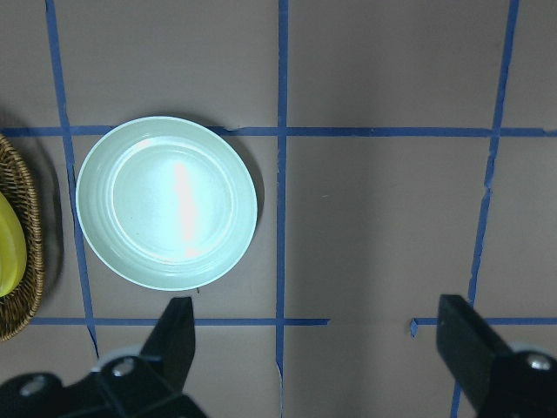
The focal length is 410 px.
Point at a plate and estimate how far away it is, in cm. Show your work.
Position in the image: (167, 202)
Endpoints: (77, 203), (256, 203)
Size in pixels = 256 − 77 = 179 px
True size ≈ 19.7 cm
Distance = focal length × true size / size in pixels = 410 × 19.7 / 179 = 45.1 cm
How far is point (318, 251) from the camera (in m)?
0.49
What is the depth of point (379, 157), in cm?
46.1
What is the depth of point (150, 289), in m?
0.50
